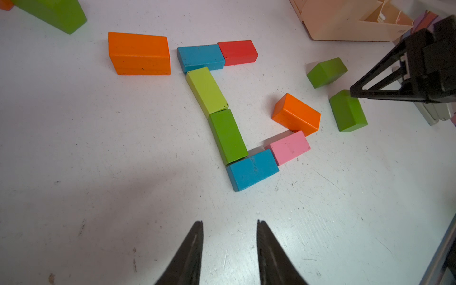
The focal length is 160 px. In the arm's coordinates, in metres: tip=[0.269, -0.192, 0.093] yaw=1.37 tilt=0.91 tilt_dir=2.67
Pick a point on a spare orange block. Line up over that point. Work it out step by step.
Spare orange block: at (139, 52)
Going straight down, the gripper lands at: (204, 221)
Error right in the picture: about -0.085 m
Error up in the picture: about 0.159 m
Picture right, in the arm's axes = (cos(yaw), sin(yaw)) = (cos(1.37), sin(1.37)) = (0.199, 0.980)
Picture up, in the arm's axes = (-sin(yaw), cos(yaw)) = (-0.980, 0.199)
Move = error right * picture right + error up * picture up = -0.085 * (0.199, 0.980) + 0.159 * (-0.980, 0.199) = (-0.173, -0.052) m
Target = tip + move = (0.269, -0.192) + (-0.173, -0.052) = (0.096, -0.244) m
Length of the move = sqrt((-0.173)^2 + (-0.052)^2) = 0.181 m
Lined up before the move (within 0.02 m)? 0.181 >= 0.02, so no
